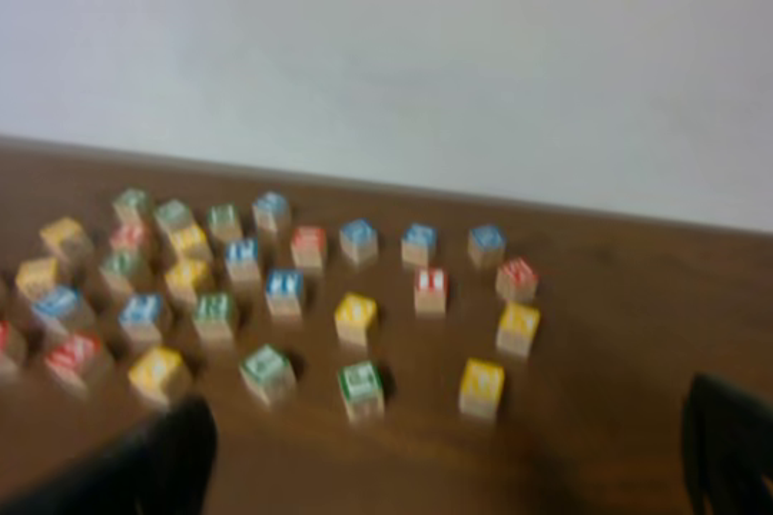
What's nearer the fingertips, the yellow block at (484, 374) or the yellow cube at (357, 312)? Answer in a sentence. Comparing the yellow block at (484, 374) with the yellow cube at (357, 312), the fingertips are nearer to the yellow block.
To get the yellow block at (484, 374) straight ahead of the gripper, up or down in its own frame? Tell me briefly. It's down.
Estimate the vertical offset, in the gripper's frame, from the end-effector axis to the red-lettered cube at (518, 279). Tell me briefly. Go 5.4 inches down.
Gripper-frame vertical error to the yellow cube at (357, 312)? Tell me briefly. Move 5.9 inches down.
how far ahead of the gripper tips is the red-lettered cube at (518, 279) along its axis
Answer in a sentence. Moving straight along its axis, the tool tip reaches the level of the red-lettered cube at (518, 279) after 12.9 inches.
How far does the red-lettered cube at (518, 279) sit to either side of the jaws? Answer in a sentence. Measured left/right from the fingertips, the red-lettered cube at (518, 279) sits 3.1 inches right.
